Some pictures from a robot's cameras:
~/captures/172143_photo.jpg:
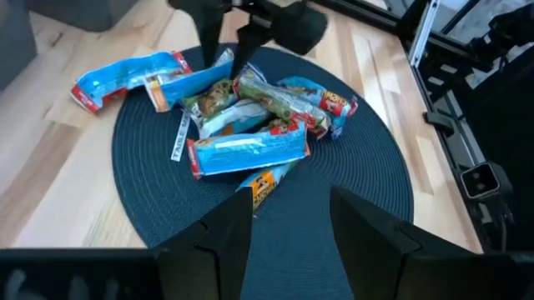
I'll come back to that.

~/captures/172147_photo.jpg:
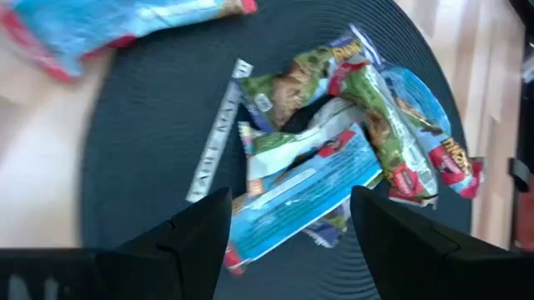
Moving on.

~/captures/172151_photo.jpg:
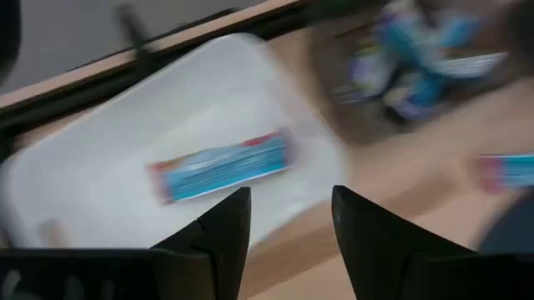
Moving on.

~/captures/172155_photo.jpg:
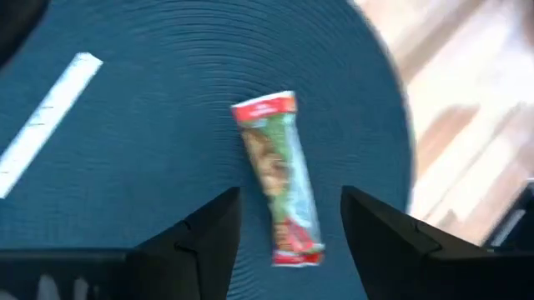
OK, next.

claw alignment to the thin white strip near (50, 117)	13.8 centimeters to the left / 2.1 centimeters up
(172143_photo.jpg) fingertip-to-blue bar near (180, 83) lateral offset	11.0 centimeters to the left
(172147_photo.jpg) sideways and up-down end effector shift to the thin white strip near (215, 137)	4.3 centimeters to the left / 0.8 centimeters up
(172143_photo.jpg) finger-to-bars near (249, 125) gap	21.2 centimeters
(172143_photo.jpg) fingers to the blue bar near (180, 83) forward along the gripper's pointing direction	21.3 centimeters
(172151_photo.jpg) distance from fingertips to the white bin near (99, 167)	19.9 centimeters
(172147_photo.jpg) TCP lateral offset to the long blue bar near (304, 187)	1.1 centimeters to the right
